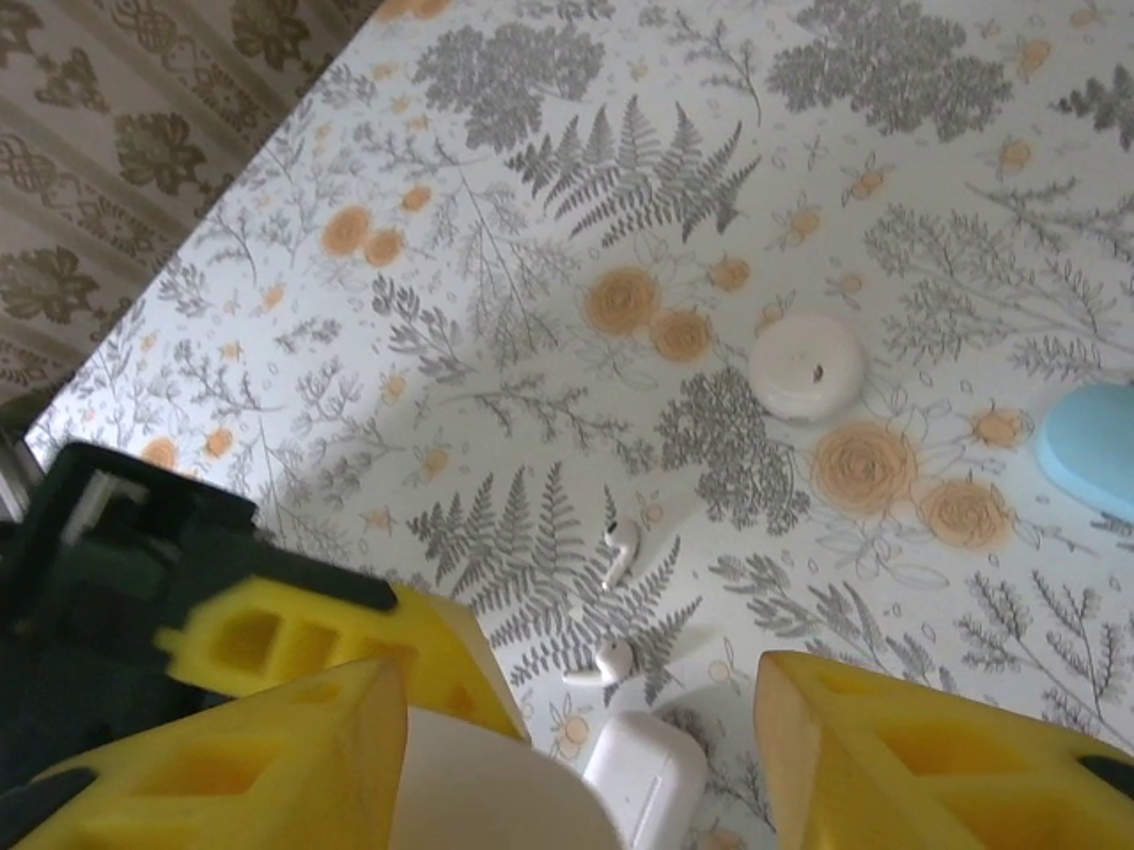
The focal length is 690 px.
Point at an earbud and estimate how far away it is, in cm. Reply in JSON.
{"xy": [615, 654], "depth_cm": 29.3}
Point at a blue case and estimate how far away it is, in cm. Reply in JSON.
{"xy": [1085, 447], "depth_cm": 24.1}
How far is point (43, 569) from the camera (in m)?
0.127
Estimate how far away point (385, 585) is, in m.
0.123
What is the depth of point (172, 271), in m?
0.529
